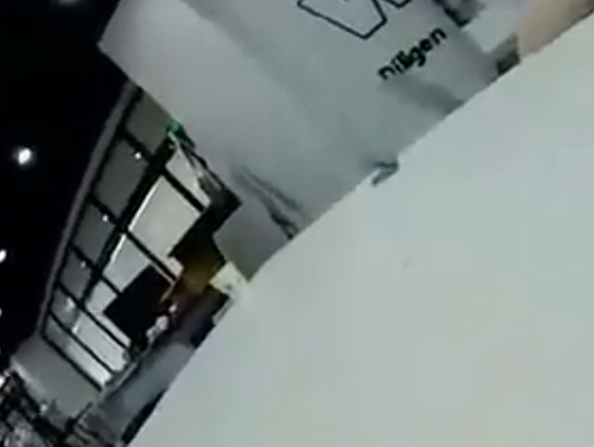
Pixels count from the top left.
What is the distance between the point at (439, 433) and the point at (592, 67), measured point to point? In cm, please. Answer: 34.6 centimetres or so.
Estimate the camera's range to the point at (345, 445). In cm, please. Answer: About 16.4 centimetres.
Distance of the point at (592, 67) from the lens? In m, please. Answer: It's about 0.314 metres away.
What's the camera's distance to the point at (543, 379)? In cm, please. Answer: I'd estimate 12.4 centimetres.
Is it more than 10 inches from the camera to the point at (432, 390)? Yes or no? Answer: No
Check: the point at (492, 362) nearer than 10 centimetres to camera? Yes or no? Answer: No
